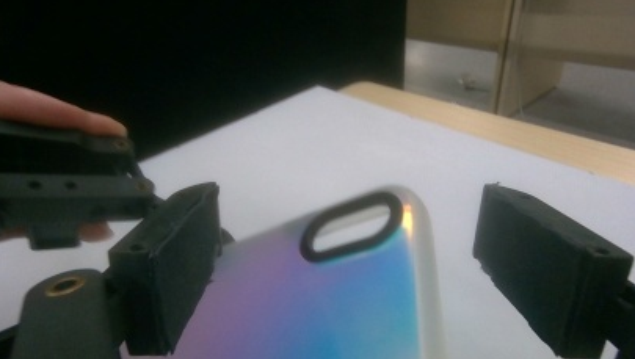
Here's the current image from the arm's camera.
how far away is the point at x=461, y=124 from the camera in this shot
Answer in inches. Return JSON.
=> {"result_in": 17.3}
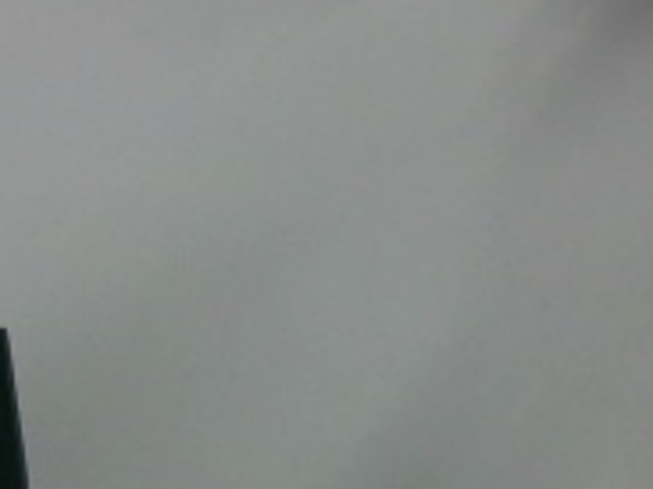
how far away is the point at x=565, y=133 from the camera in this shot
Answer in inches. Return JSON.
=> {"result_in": 10.4}
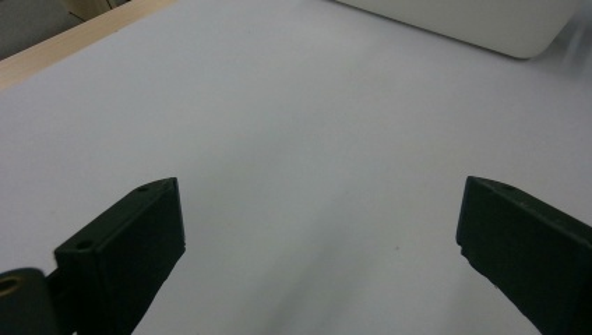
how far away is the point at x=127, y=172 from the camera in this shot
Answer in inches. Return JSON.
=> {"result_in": 8.5}
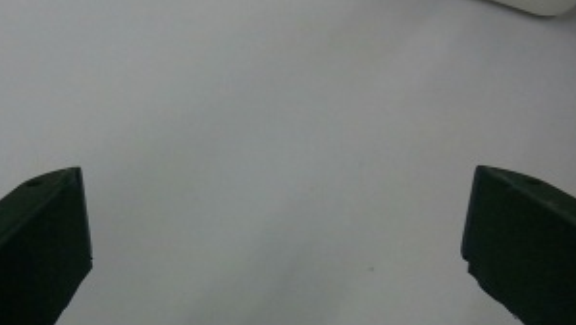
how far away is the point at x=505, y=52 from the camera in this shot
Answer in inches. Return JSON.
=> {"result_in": 11.5}
